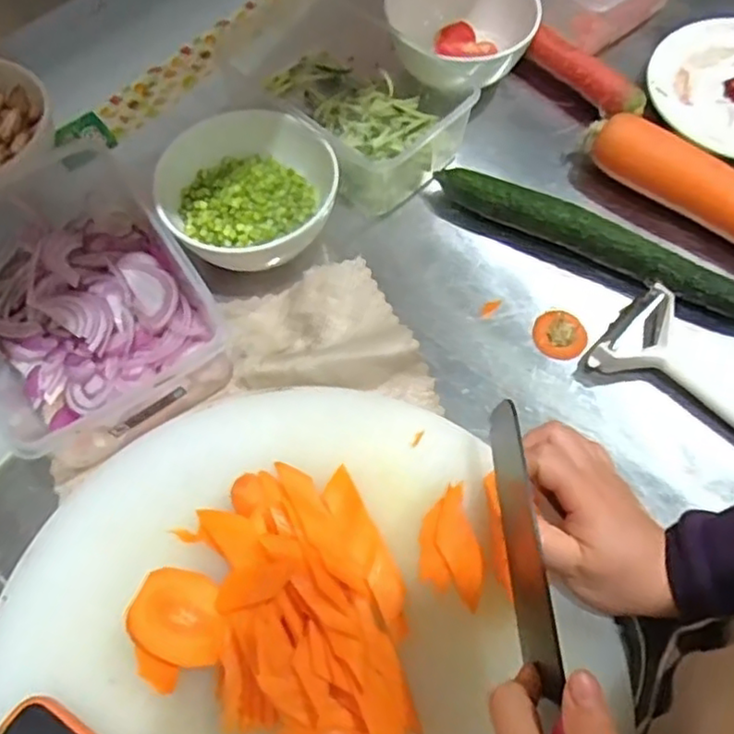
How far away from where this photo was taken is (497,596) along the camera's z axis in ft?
1.322

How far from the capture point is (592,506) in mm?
383

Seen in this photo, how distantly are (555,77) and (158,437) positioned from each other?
1.590 feet

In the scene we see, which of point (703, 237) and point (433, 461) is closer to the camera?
point (433, 461)

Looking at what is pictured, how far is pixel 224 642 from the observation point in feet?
1.239

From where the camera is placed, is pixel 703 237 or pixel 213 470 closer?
pixel 213 470

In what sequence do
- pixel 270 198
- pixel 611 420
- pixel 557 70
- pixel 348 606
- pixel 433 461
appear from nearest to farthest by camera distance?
pixel 348 606
pixel 433 461
pixel 611 420
pixel 270 198
pixel 557 70

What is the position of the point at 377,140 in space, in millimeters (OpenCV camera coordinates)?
(9, -194, 577)

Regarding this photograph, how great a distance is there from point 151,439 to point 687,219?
460 mm

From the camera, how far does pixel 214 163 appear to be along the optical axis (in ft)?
1.811

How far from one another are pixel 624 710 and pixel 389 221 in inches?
15.39

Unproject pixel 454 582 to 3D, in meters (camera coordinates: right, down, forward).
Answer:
(0.052, 0.130, 0.403)

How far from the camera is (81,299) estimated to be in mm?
498

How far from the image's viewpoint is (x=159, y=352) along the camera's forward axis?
0.499 metres

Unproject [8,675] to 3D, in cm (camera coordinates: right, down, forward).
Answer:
(-20.5, 17.6, 38.4)

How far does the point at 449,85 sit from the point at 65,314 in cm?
37.1

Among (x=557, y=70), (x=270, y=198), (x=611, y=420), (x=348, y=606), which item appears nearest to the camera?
(x=348, y=606)

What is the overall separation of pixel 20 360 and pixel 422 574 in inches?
13.02

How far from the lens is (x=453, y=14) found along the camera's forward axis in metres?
0.641

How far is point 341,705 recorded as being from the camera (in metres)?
0.368

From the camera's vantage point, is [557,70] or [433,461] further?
[557,70]

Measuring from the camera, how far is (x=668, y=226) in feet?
1.862

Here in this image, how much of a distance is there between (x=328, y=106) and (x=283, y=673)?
1.582 ft
